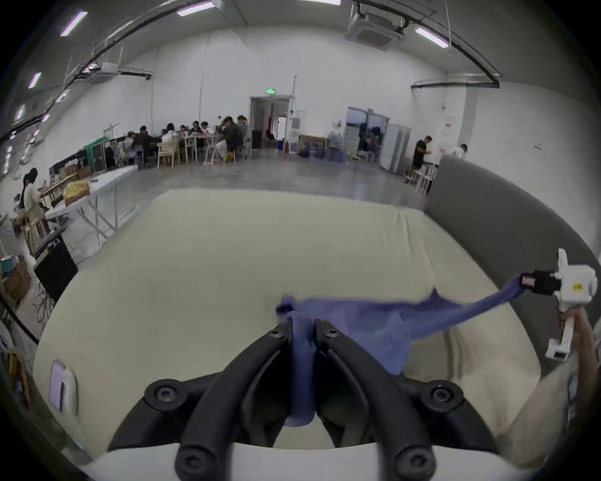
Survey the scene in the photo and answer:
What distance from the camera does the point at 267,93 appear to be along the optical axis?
4895mm

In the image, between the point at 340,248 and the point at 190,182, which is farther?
the point at 190,182

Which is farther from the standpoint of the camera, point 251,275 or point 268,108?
point 268,108

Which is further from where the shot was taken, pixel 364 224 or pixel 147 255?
pixel 364 224

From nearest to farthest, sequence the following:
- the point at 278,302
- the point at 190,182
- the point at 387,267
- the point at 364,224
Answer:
the point at 278,302 < the point at 387,267 < the point at 364,224 < the point at 190,182

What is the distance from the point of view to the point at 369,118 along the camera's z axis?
5666mm

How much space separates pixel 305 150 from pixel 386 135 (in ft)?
10.480

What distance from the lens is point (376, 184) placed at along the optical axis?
392.0 centimetres

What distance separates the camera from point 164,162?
12.743ft

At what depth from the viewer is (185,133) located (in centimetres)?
412.0

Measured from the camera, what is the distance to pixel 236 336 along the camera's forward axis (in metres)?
0.369

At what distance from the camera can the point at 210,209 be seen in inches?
34.30

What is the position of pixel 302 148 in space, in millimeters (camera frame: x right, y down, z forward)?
(77, -3123, 5664)

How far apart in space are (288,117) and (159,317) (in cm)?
672.9

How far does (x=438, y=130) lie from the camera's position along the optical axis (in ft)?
17.639

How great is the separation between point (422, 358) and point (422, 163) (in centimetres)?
604.0

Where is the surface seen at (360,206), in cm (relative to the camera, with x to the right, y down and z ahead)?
(38.3, -22.1, 111.3)

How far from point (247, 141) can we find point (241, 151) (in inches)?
16.39

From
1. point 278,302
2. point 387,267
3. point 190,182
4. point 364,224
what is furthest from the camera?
point 190,182

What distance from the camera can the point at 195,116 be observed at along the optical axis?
501.9 cm

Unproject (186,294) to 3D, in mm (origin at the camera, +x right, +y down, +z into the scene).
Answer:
(-325, 152, 439)

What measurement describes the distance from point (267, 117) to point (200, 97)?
2723mm

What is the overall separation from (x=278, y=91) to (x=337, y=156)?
122.79 inches
